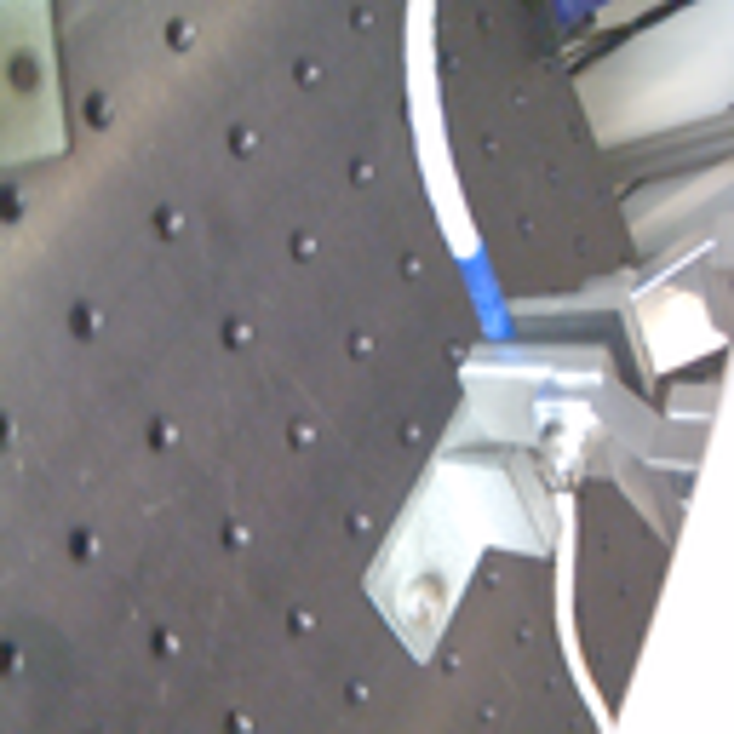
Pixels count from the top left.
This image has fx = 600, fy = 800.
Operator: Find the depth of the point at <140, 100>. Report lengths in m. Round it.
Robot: 0.12 m
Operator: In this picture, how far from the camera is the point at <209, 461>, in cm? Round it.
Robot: 13 cm
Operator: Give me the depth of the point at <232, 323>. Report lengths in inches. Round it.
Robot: 5 in
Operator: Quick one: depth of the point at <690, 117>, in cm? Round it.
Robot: 85 cm
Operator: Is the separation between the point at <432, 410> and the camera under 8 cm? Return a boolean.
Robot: false
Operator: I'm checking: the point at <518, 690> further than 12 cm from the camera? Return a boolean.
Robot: true
